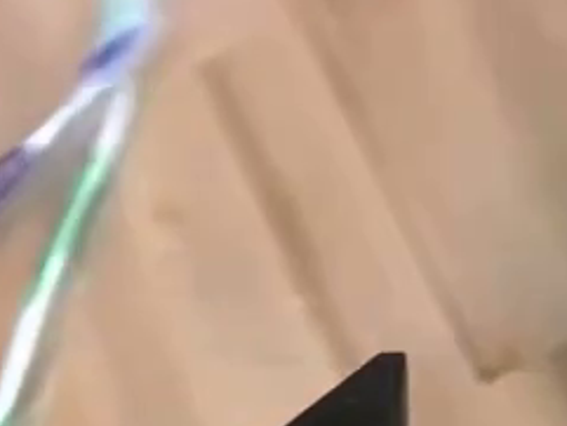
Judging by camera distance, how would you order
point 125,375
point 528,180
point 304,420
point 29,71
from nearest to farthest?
1. point 304,420
2. point 528,180
3. point 125,375
4. point 29,71

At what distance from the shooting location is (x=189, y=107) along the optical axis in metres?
0.306

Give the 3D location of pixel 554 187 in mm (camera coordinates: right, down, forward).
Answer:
(96, -10, 264)

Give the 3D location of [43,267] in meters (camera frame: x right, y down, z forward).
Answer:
(-0.086, 0.021, 0.309)

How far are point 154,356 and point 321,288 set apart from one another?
6.6 centimetres

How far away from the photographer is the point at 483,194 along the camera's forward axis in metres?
0.271

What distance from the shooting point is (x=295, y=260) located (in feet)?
0.933

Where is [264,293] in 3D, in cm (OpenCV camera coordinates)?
(-0.6, 2.9, 28.5)

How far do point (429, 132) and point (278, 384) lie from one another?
0.347 feet

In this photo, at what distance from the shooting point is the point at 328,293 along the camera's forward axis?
0.916 feet

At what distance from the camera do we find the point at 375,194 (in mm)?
281

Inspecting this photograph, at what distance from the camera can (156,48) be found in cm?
31.3

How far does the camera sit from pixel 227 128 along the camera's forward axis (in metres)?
0.300

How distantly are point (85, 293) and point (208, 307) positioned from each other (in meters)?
0.047

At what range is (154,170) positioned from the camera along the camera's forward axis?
30.5 cm

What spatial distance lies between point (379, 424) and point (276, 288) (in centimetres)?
20.4

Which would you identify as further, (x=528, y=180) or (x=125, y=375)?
(x=125, y=375)

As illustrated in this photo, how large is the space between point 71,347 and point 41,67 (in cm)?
10.8

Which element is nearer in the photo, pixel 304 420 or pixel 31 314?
pixel 304 420

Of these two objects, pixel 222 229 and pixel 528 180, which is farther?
pixel 222 229

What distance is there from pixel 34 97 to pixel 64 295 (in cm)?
7.7

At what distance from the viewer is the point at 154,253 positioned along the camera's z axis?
11.76 inches

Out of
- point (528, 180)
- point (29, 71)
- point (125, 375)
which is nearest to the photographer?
point (528, 180)
